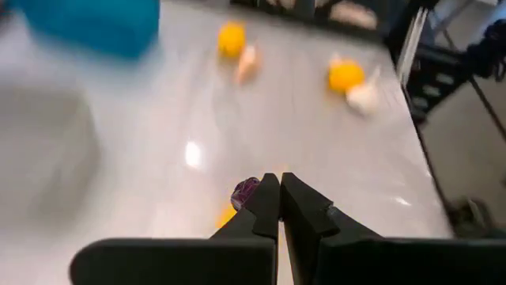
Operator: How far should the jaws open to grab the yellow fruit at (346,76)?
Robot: 64 mm
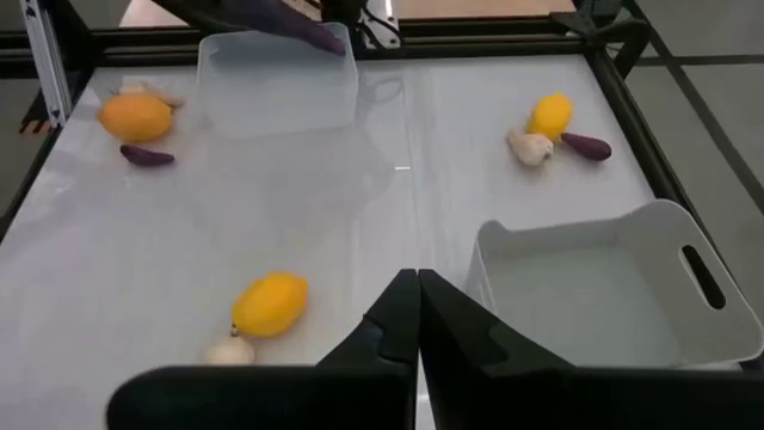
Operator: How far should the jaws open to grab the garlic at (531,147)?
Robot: 34 mm
